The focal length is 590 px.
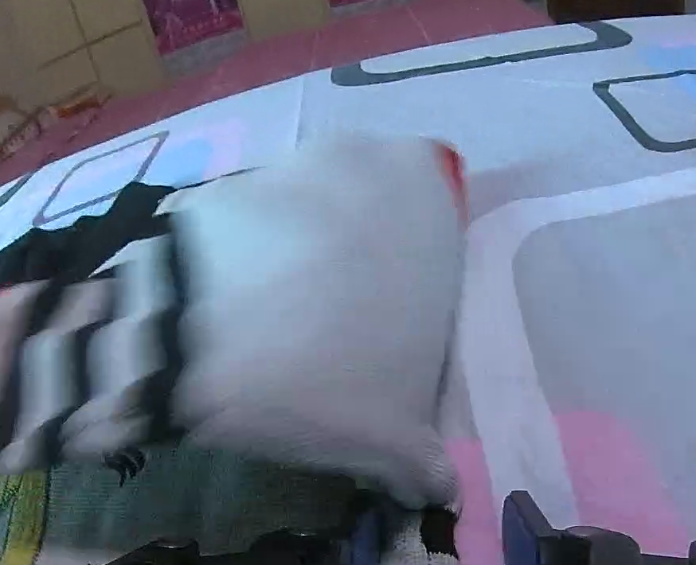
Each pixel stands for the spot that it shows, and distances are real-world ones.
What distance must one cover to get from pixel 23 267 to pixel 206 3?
225.3cm

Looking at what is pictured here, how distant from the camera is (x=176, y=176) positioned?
0.401 meters

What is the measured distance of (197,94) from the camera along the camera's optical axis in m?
1.606

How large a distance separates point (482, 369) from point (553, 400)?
2.6 centimetres

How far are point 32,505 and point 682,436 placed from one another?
0.214 meters

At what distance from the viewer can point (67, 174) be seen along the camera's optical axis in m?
0.502

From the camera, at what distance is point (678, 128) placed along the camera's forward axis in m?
0.288

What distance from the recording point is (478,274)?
0.226 metres

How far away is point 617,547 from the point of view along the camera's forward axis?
8.0 cm

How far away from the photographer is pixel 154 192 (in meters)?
0.371

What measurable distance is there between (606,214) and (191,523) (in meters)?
0.200

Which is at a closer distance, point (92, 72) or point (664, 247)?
point (664, 247)

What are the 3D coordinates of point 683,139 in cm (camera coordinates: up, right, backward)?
(8.3, 17.6, -27.9)

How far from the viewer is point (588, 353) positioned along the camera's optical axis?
17.3 cm

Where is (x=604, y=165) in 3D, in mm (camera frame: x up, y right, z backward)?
(61, 125, -272)

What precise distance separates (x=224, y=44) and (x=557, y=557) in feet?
8.403

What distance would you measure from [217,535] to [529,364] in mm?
107

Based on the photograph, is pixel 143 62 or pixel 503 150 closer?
pixel 503 150

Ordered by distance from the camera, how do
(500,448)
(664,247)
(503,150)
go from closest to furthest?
(500,448)
(664,247)
(503,150)

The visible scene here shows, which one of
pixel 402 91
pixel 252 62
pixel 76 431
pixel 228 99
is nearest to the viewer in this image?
pixel 76 431

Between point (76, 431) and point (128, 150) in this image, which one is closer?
point (76, 431)

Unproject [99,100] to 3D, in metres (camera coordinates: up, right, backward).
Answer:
(0.766, -1.037, -2.237)

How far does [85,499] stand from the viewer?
0.588 ft
